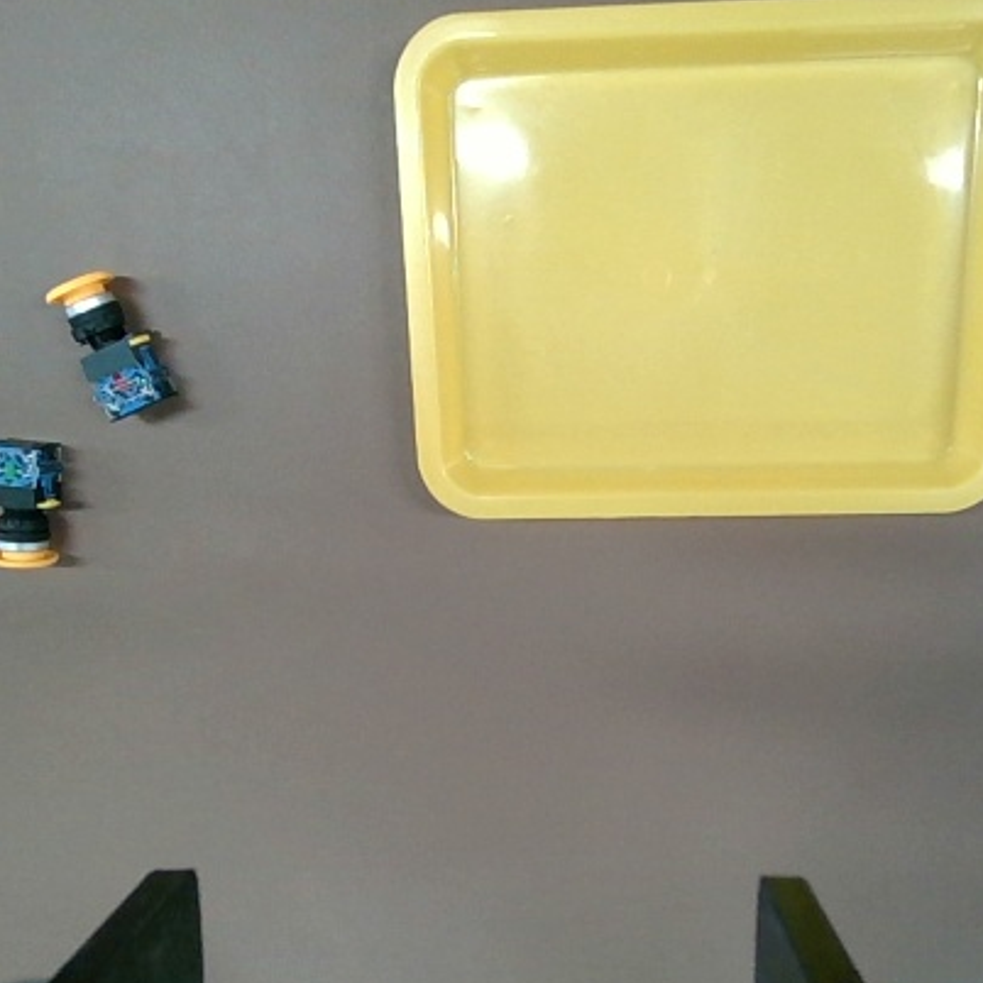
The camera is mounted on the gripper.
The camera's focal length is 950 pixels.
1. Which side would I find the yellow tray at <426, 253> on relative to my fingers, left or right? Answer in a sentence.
In the photo, the yellow tray at <426, 253> is found to the left of the gripper.
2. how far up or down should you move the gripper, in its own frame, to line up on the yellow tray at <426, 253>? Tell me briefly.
Go 0.181 m up.
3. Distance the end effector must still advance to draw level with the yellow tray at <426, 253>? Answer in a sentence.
The yellow tray at <426, 253> lies ahead of the gripper tips, along the gripper axis, by 0.378 m.
